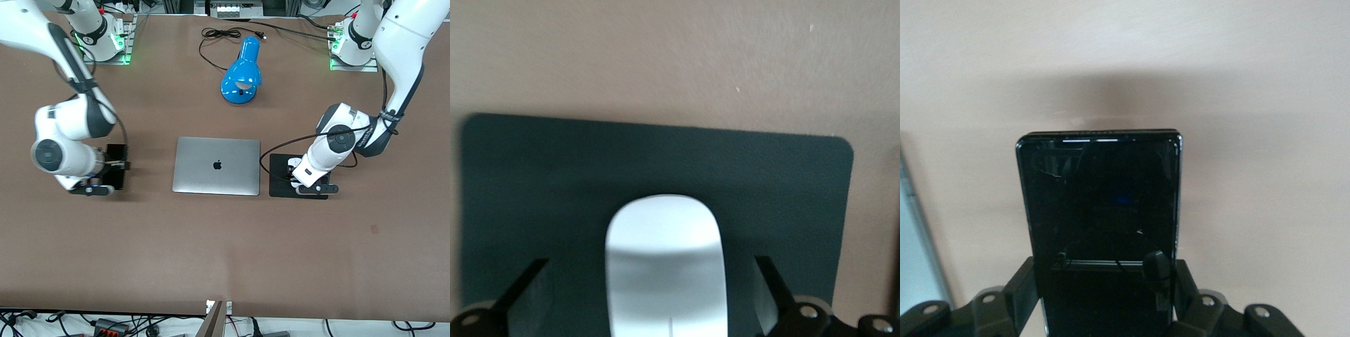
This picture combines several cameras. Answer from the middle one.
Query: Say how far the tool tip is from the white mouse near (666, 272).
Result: 0.4 inches
